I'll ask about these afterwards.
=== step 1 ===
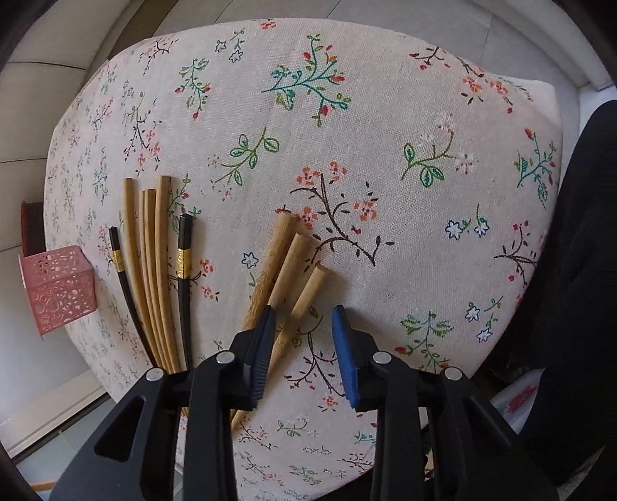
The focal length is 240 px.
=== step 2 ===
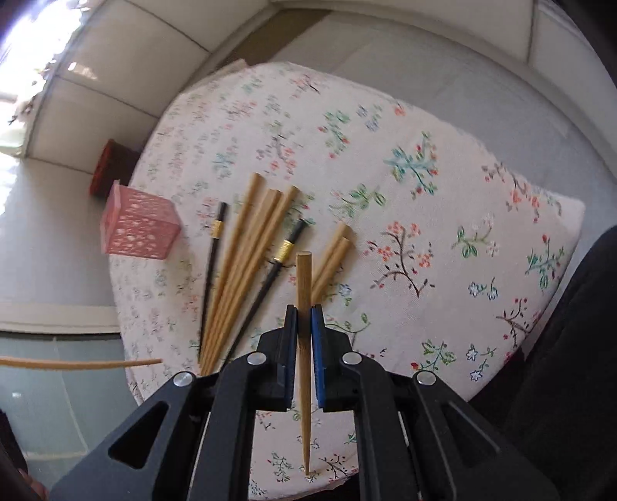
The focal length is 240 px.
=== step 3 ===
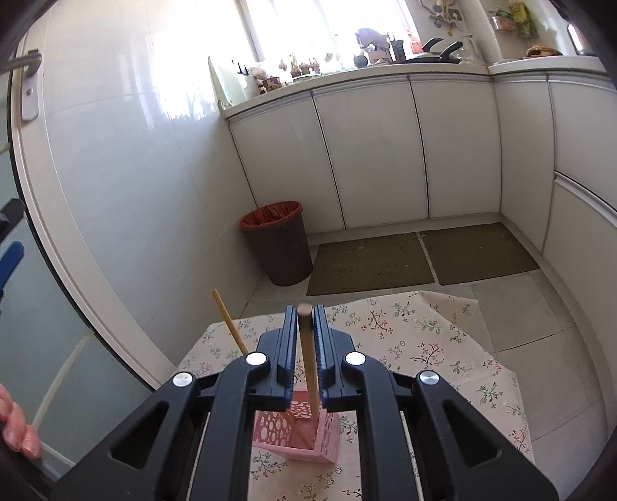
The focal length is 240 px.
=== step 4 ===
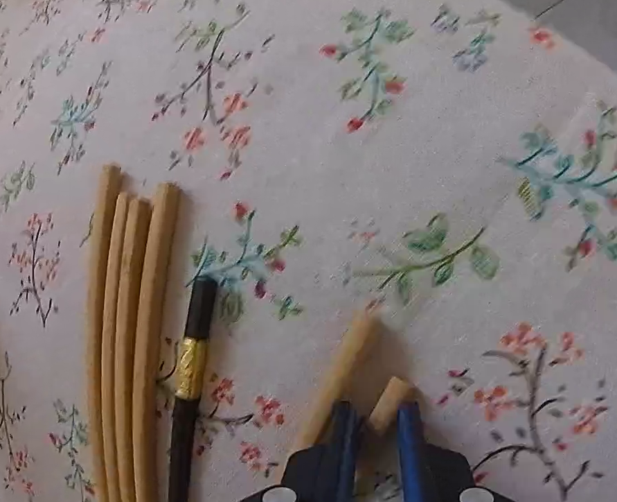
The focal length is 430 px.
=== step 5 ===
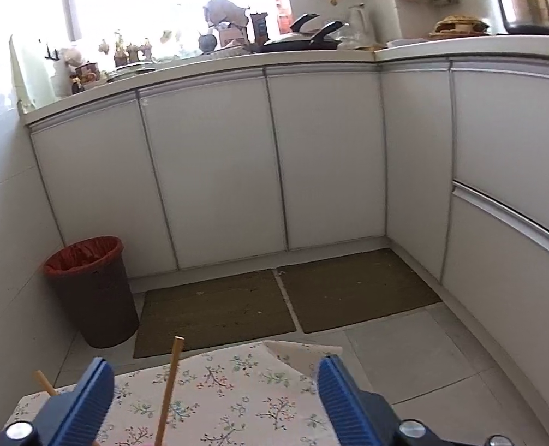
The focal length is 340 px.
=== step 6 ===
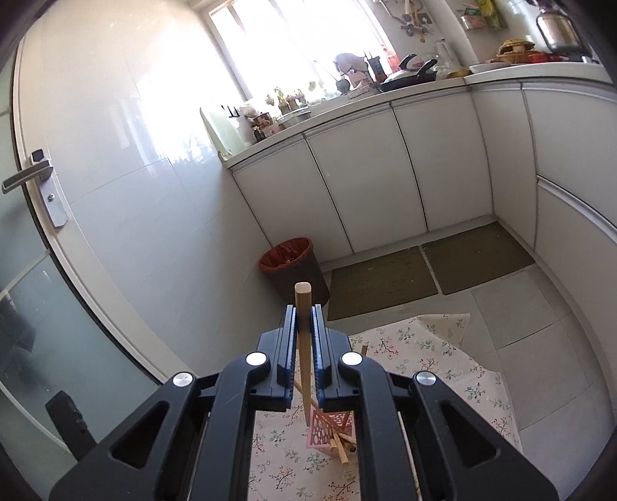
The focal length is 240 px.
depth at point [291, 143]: 38.0 in
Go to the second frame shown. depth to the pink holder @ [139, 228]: 9.6 in
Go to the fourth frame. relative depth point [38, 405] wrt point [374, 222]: 1.4 in
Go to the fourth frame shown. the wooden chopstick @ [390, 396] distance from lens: 4.5 in
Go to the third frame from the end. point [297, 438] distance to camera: 4.9 in
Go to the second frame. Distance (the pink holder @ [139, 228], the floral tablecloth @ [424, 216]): 12.0 in
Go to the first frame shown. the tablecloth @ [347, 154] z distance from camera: 4.0 in
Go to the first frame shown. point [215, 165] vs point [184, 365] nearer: Point [215, 165]
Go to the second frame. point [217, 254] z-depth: 9.7 in
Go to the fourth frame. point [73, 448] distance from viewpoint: 6.1 in
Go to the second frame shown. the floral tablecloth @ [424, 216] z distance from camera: 5.9 in
